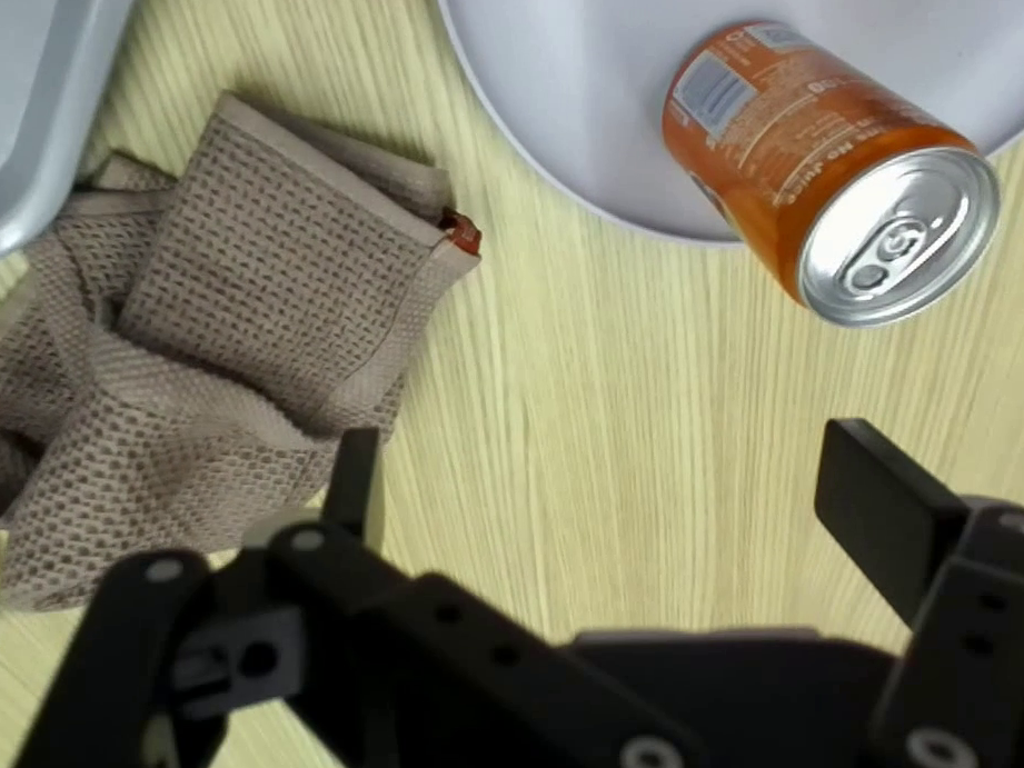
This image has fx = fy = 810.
Measured end to end, the orange can is approximately 4.4 inches.
The breadth of the orange can is about 2.2 inches.
The round grey plate has a depth from the camera of 11.0 inches.
The distance between the camera and the crumpled brown cloth comes out to 10.4 inches.
